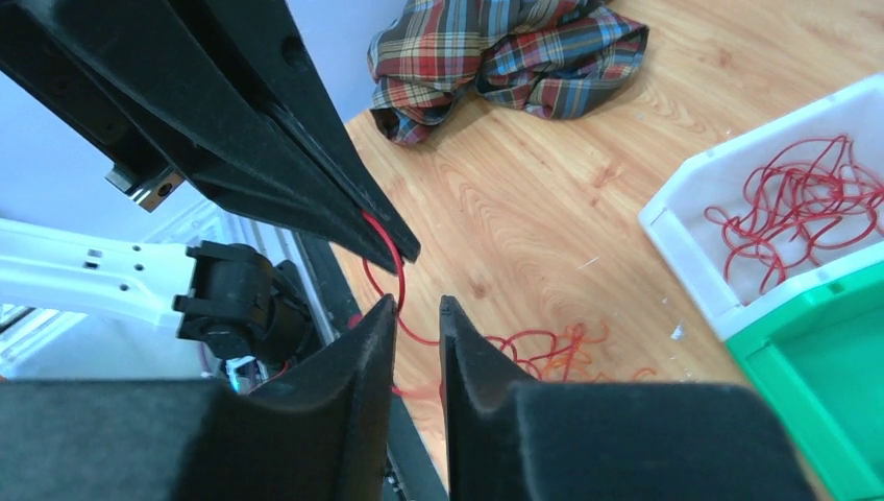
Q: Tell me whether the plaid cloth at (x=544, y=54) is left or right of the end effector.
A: right
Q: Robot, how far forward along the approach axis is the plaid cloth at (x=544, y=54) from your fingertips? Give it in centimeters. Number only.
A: 38.4
